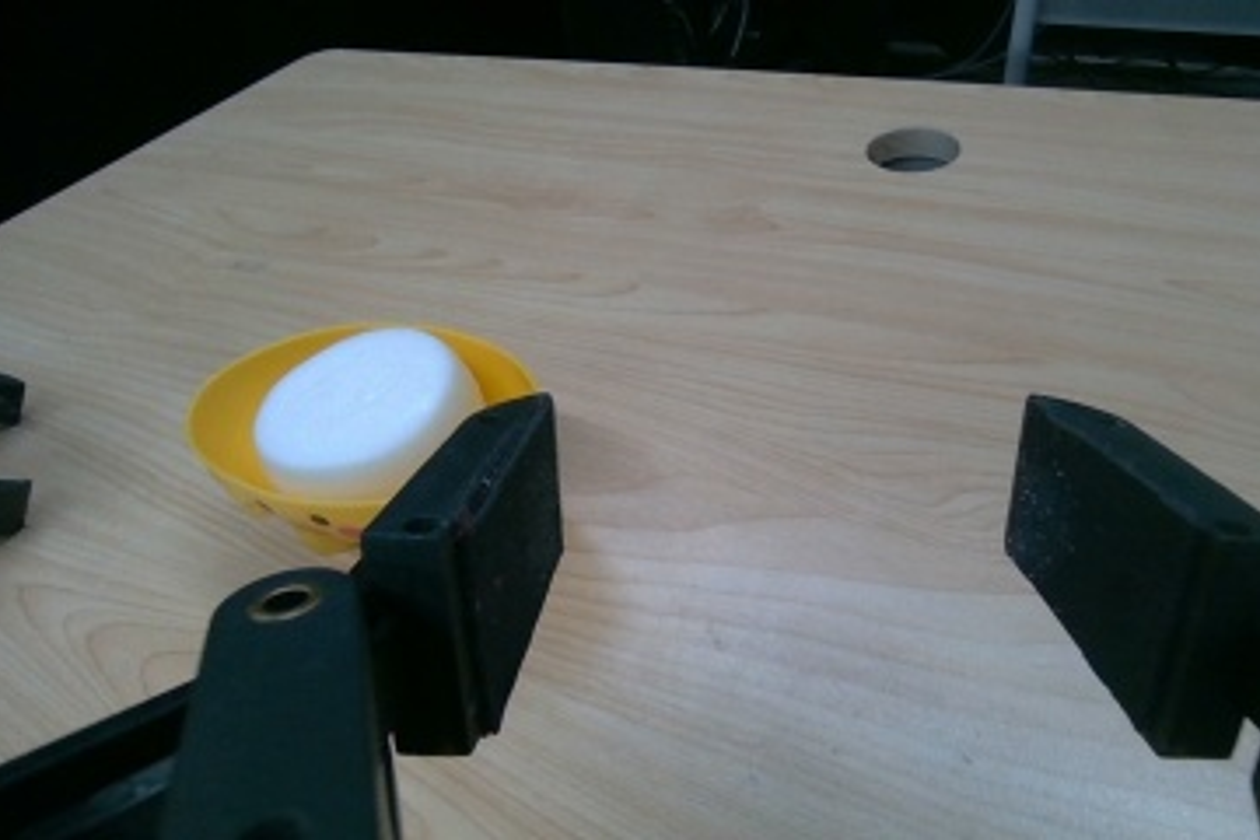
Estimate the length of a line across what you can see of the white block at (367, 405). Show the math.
Real size ≈ 6.2 cm
Edge pixels: (284, 489), (435, 338)
Size in the image = √((435 − 284)² + (489 − 338)²) = 214 px
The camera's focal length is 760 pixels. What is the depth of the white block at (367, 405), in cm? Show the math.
Depth = focal length × real size ÷ size in the image = 760 × 6.2 ÷ 214 = 22.0 cm
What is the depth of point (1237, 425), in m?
0.258
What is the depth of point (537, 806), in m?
0.201
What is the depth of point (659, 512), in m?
0.263
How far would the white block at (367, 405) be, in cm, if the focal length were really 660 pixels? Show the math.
Depth = focal length × real size ÷ size in the image = 660 × 6.2 ÷ 214 = 19.1 cm
